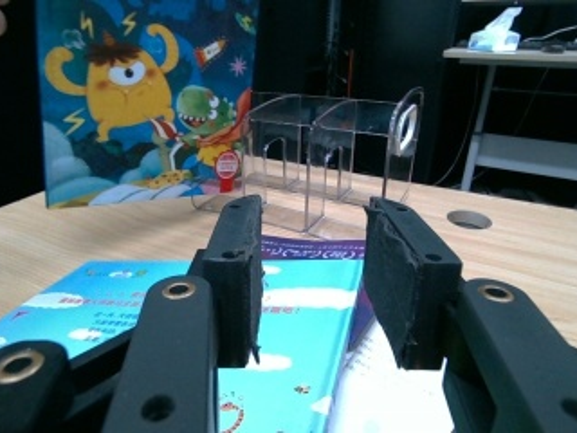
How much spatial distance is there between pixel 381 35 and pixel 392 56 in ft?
0.442

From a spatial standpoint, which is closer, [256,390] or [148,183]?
[256,390]

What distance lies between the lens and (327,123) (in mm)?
417

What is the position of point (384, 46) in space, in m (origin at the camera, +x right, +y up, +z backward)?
(0.447, 0.792, -1.821)

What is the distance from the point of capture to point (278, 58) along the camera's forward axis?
159.6cm

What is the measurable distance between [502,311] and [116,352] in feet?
0.214

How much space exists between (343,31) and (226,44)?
172.6cm

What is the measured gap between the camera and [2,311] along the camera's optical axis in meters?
0.330

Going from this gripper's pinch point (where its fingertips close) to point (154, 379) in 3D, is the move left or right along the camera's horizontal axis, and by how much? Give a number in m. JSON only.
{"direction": "left", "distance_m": 0.024}

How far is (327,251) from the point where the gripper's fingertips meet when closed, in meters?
0.245

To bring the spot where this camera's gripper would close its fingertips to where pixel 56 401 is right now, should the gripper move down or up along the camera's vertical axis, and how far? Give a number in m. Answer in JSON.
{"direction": "down", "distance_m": 0.018}

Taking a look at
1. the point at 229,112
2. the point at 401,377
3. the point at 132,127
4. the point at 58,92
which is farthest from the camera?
the point at 229,112

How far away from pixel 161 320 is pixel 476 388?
0.056m

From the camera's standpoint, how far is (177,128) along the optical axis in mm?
414

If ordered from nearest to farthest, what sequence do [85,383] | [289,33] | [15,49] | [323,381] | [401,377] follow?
[85,383], [323,381], [401,377], [15,49], [289,33]

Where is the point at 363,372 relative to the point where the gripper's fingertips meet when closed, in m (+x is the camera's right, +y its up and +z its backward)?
(0.035, -0.082, -0.110)

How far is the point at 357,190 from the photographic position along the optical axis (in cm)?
54.2

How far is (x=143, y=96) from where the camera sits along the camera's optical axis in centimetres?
38.0

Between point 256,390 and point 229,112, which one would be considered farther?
point 229,112

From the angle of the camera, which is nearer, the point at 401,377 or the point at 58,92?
the point at 401,377

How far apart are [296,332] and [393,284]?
14.8 cm

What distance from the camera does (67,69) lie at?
0.331m

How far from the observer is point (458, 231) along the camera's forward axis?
0.443 meters

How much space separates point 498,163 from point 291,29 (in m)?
1.065

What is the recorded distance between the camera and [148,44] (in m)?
0.368

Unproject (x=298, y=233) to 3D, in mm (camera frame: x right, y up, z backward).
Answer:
(11, -19, -441)

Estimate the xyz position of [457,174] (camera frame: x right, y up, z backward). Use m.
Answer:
(0.855, 0.215, -1.998)
